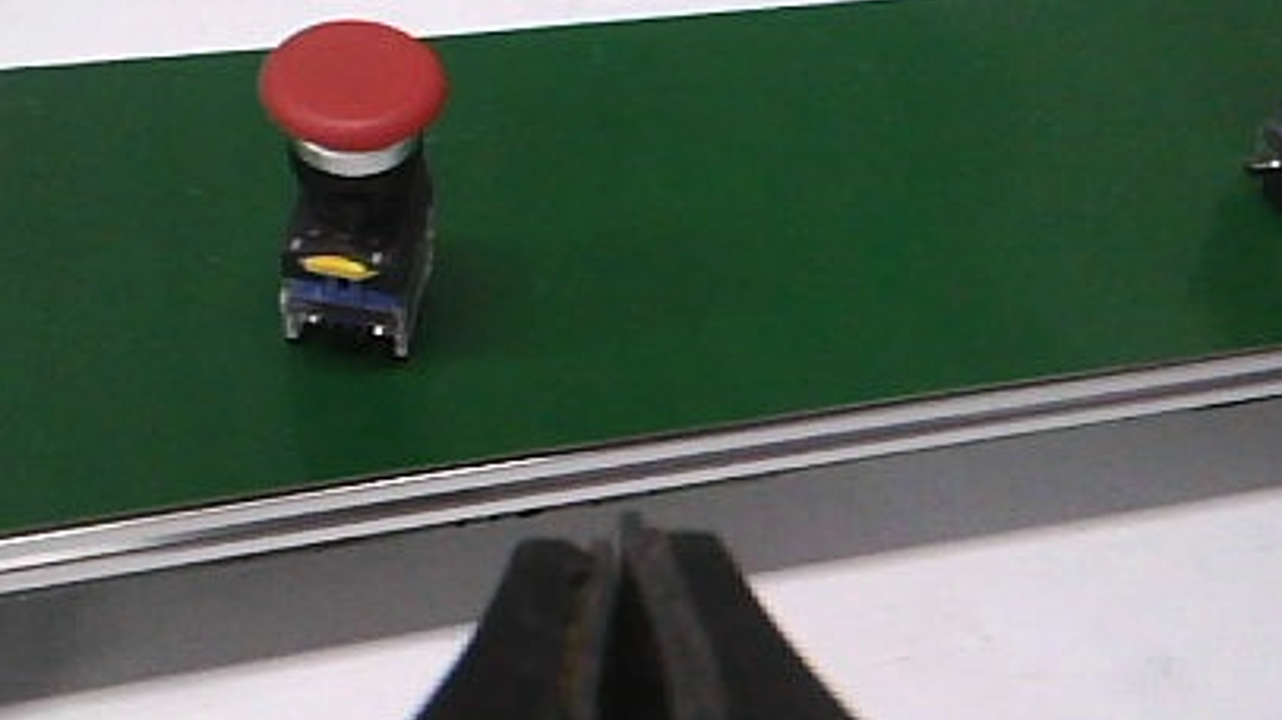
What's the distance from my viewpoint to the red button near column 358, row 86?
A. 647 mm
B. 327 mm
B
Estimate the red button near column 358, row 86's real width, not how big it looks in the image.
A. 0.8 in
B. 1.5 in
B
